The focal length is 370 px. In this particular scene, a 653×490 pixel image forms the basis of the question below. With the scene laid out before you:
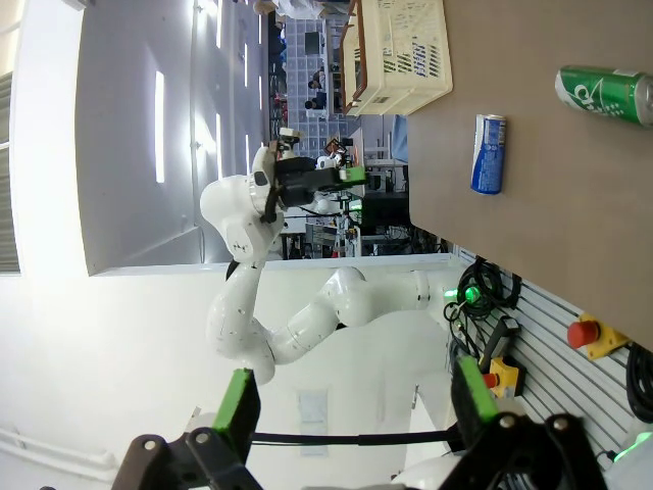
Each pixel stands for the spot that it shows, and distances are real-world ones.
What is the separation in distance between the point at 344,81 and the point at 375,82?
1.123 ft

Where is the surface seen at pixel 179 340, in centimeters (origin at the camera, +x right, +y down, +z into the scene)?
(-79.7, 48.7, 200.0)

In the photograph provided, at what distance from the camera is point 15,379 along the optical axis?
6.608 feet

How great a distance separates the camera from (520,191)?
56.7 cm

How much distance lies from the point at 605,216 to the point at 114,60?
9.149 feet

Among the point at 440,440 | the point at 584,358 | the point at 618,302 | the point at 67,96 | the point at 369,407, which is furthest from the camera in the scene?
the point at 369,407

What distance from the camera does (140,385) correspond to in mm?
2055

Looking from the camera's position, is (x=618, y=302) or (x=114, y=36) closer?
(x=618, y=302)

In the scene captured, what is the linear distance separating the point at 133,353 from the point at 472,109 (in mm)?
2143

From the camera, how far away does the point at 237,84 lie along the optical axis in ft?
16.736

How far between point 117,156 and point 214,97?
2427 mm

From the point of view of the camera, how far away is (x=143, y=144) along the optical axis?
2.620 metres

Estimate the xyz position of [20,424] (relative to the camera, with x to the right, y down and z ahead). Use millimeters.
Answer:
(-2452, 1391, 2110)

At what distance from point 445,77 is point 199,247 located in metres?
3.505

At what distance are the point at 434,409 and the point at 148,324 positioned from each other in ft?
5.341

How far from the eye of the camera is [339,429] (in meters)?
2.246

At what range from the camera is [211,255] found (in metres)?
4.208

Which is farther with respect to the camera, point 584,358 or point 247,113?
point 247,113

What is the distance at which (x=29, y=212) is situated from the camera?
1.782 m

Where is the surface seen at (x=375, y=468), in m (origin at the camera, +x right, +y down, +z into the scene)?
(0.415, 1.509, 2.326)

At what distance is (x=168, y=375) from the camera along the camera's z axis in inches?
80.60

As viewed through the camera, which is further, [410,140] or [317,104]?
[317,104]

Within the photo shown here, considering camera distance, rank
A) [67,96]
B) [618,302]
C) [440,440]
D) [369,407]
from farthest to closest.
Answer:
[369,407] > [67,96] > [440,440] > [618,302]
